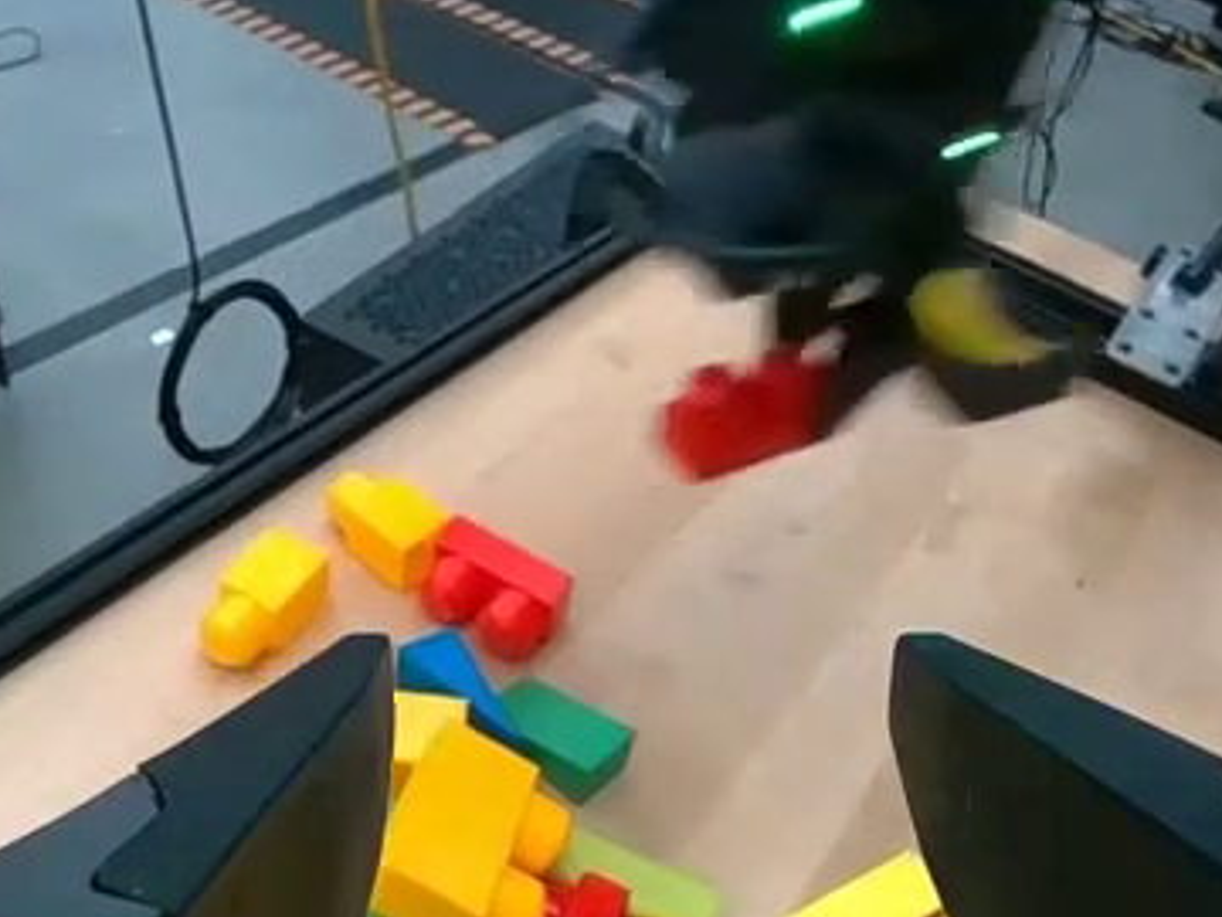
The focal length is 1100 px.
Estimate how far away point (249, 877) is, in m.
0.071
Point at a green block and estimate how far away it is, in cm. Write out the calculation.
Location: (578, 742)
Edges: (506, 711), (619, 773)
Size in the image = sqrt((619 - 506)**2 + (773 - 711)**2) = 129 px
True size ~ 5.2 cm
Depth = focal length * true size / size in the image = 1100 * 5.2 / 129 = 44.3 cm
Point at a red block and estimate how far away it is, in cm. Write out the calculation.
Location: (497, 589)
Edges: (437, 562), (556, 628)
Size in the image = sqrt((556 - 437)**2 + (628 - 562)**2) = 136 px
True size ~ 6.0 cm
Depth = focal length * true size / size in the image = 1100 * 6.0 / 136 = 48.5 cm
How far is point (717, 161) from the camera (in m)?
0.332
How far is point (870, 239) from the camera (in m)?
0.343
